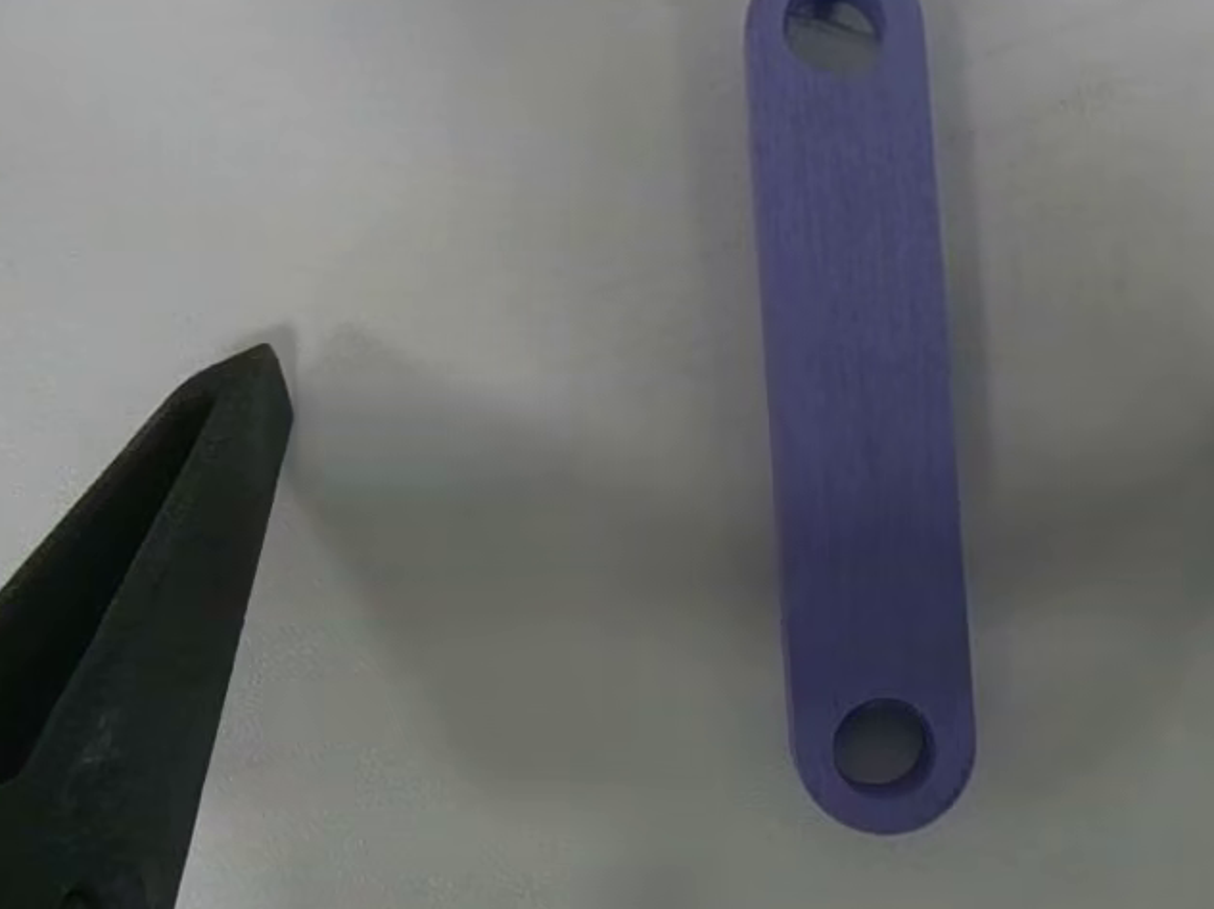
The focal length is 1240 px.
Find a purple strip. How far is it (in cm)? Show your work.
Pixel: (840, 121)
Endpoints: (769, 394), (947, 382)
Span in pixels = sqrt((947 - 769)^2 + (394 - 382)^2) = 178 px
Actual span: about 1.7 cm
Depth = focal length * actual span / span in pixels = 1240 * 1.7 / 178 = 11.8 cm
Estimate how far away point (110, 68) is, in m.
0.130
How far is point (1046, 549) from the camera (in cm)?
12.7
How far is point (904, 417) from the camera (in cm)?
12.1
